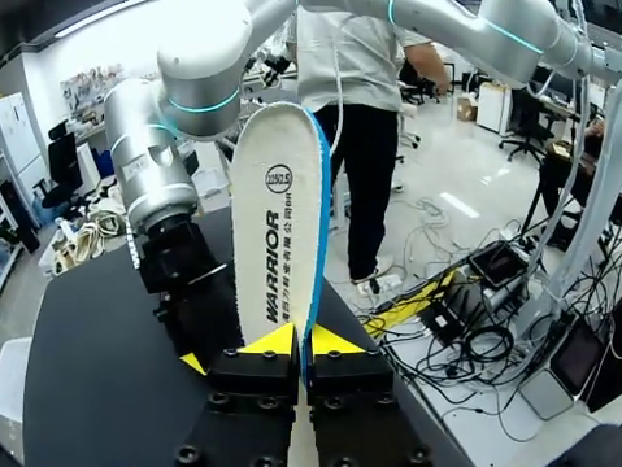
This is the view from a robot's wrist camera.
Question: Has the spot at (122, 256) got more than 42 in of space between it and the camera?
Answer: No.

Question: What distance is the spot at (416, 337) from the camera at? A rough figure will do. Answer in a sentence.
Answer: In this image, the depth of the spot at (416, 337) is roughly 102 cm.

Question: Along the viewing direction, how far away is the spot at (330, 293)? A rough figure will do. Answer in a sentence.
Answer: Along the camera's viewing axis, the spot at (330, 293) is 43 cm out.

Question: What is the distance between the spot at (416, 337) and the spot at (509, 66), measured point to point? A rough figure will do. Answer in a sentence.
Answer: From the spot at (416, 337) to the spot at (509, 66) it is 102 cm.

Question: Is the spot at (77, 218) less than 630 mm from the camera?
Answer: No.

